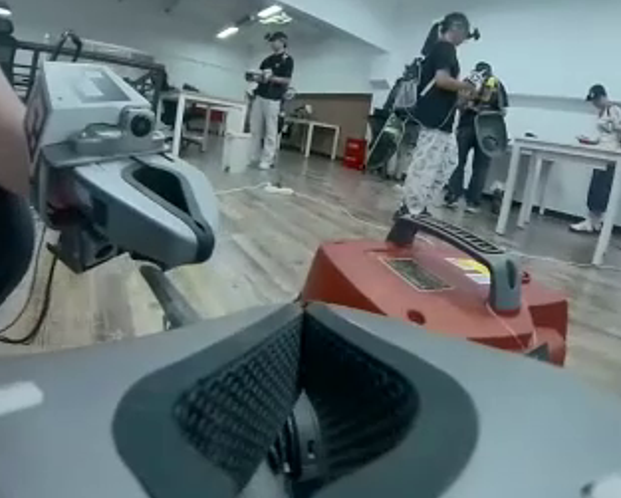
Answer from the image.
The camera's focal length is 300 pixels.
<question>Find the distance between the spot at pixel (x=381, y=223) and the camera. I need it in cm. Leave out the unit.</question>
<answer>210.0</answer>
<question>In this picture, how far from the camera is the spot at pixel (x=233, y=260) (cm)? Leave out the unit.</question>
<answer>122.9</answer>
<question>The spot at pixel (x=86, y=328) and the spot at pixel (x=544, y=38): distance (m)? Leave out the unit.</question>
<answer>4.641</answer>
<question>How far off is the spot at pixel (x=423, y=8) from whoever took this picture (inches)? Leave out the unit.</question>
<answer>133.3</answer>
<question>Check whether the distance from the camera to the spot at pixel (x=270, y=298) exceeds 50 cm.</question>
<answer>Yes</answer>
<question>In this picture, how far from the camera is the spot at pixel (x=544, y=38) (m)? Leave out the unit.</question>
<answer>2.467</answer>
